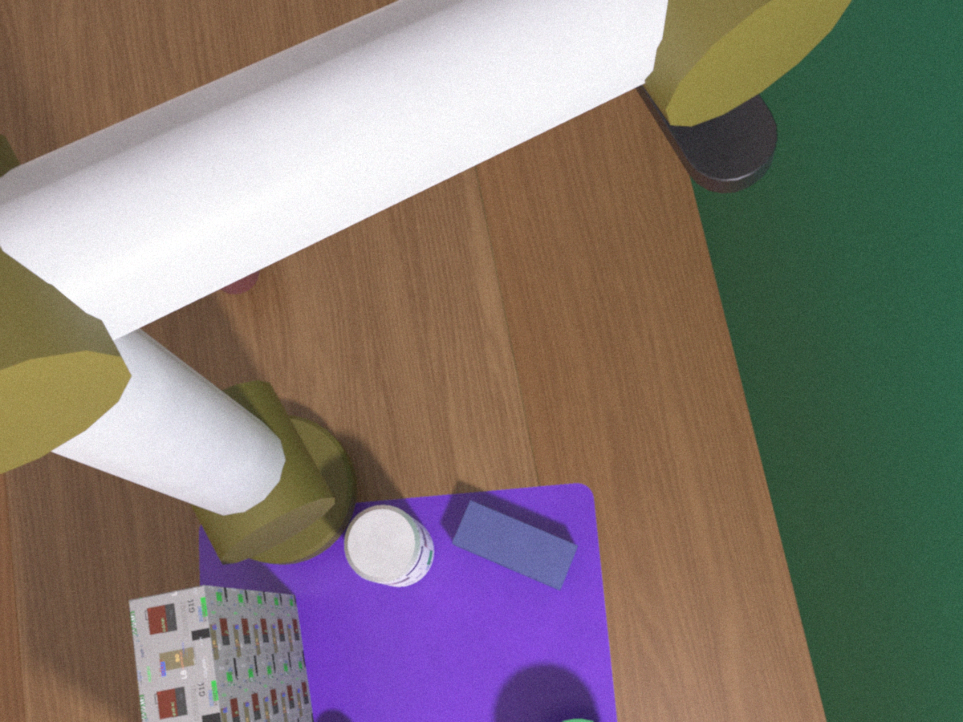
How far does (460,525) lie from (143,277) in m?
0.62

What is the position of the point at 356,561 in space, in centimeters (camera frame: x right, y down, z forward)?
(-10.7, 17.1, 94.9)

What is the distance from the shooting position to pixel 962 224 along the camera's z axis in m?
0.86

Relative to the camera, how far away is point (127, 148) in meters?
0.46

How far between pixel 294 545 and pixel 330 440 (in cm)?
10.4

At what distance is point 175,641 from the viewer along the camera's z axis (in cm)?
77.8

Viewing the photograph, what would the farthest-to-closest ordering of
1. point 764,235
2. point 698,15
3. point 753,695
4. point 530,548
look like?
point 753,695
point 764,235
point 530,548
point 698,15

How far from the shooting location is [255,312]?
3.724 feet

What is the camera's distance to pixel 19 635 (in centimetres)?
107.5

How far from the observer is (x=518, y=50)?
1.622 ft

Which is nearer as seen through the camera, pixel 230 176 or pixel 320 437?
pixel 230 176

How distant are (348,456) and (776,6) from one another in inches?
27.02

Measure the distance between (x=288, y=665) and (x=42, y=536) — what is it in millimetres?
301

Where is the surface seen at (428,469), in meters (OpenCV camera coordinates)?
(-0.052, 0.107, 1.086)

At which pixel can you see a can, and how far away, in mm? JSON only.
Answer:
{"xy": [388, 546], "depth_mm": 950}

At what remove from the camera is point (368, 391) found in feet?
3.64

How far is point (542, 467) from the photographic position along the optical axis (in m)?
1.78

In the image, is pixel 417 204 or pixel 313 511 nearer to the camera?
pixel 313 511
